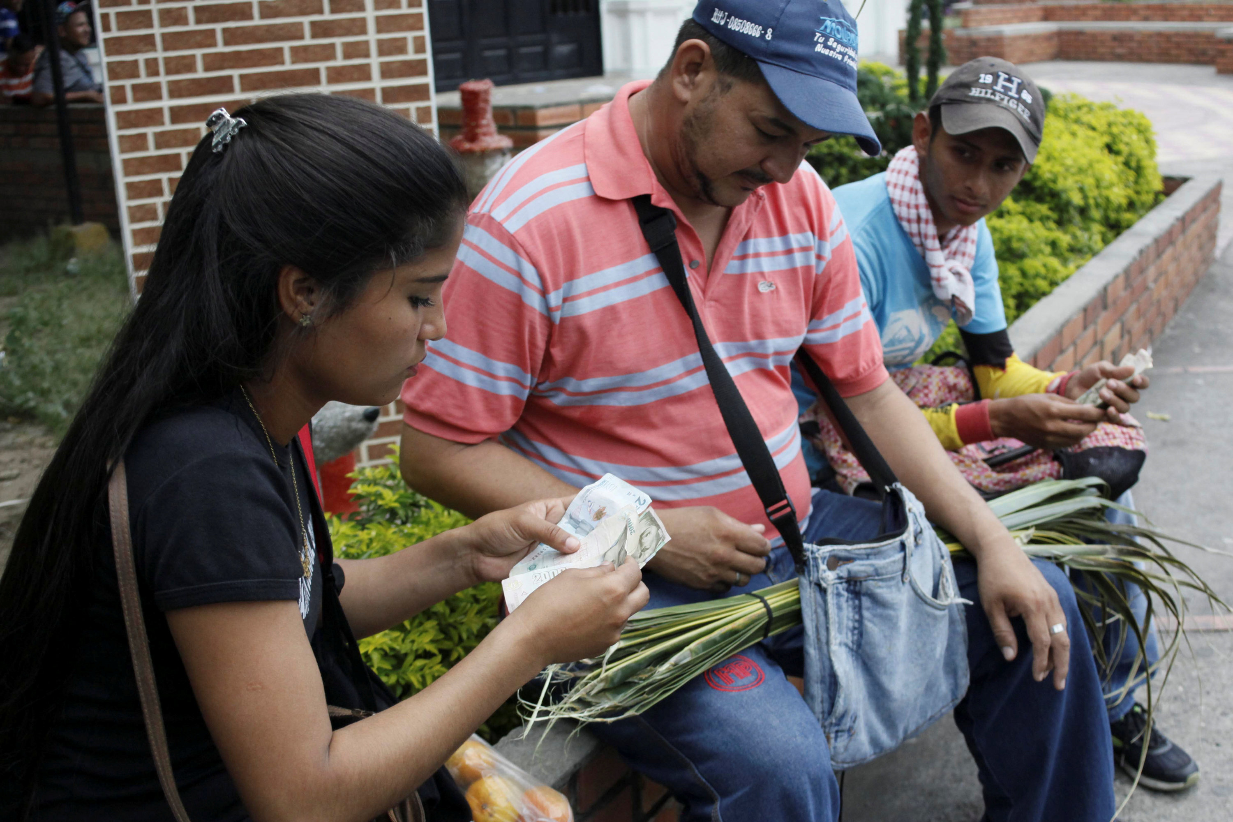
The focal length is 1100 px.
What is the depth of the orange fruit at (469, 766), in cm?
197.8
